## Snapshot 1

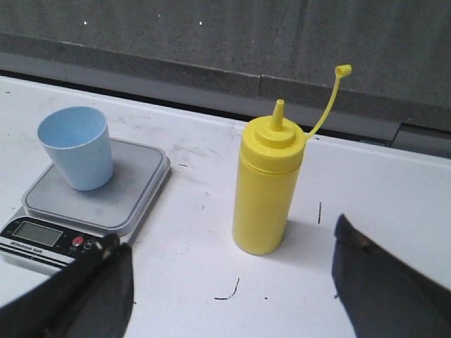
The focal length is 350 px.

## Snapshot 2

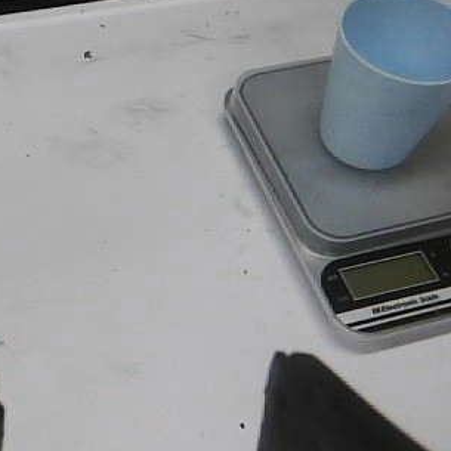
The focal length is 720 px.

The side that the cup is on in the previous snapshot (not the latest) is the left.
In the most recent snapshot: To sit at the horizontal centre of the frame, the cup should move left.
